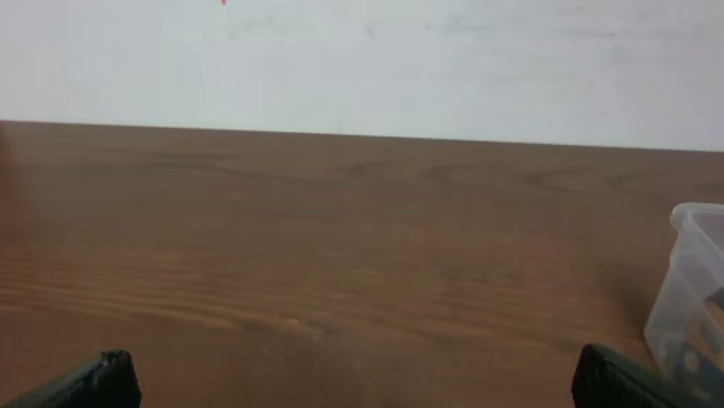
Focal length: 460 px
The surface at x=67, y=333 is at a depth of 31.1 cm.
Along the camera's viewing axis, the surface at x=377, y=97 is 59.6 cm out.
The estimated depth of the surface at x=640, y=312 from the camera is 35.0 cm.
The camera depth at the surface at x=578, y=31 is 54.1 cm.
In this image, the depth of the surface at x=76, y=165 is roughly 52.9 cm.
The distance from the camera to the surface at x=662, y=64 is 55.4 cm.
The Euclidean distance from the surface at x=76, y=165 to the surface at x=416, y=43 measures 42.9 cm.
